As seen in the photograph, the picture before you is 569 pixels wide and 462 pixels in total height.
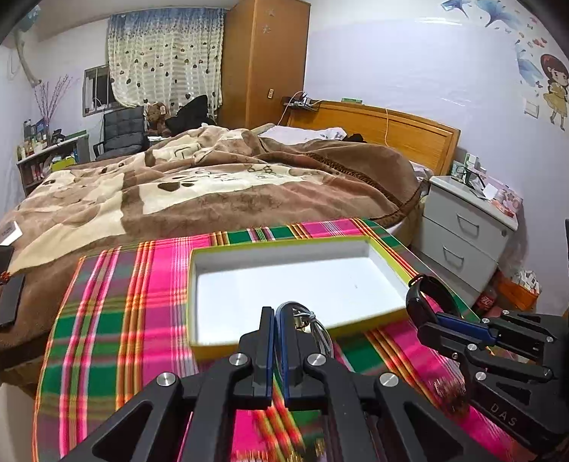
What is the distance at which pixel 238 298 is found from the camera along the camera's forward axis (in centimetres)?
26.9

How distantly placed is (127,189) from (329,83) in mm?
1718

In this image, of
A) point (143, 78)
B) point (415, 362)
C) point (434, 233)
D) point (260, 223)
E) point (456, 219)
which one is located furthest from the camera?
point (143, 78)

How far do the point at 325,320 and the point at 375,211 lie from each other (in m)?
0.58

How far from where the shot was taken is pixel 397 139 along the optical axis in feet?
3.96

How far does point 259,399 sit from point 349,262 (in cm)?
31.9

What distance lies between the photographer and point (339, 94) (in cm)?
158.2

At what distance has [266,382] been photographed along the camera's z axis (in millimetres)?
63

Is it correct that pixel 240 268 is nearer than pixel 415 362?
No

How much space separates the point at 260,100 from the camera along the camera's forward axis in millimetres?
1788

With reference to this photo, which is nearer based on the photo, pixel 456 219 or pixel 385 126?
pixel 456 219

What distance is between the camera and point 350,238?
0.36 meters

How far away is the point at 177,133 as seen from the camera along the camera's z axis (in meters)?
1.92

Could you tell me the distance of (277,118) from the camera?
6.341ft

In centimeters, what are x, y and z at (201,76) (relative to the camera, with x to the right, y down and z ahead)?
(-87.8, -172.0, 202.1)

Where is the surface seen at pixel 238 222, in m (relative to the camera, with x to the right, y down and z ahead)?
(-0.113, -0.021, 0.564)

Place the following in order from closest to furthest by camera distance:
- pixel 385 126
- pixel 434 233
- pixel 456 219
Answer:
pixel 456 219
pixel 434 233
pixel 385 126

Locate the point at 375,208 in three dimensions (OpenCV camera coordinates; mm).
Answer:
(311, -82, 749)

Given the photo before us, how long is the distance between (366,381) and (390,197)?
84.0cm

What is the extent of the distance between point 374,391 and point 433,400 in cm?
20.2

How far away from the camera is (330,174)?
936 millimetres

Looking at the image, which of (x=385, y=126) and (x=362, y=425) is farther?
(x=385, y=126)
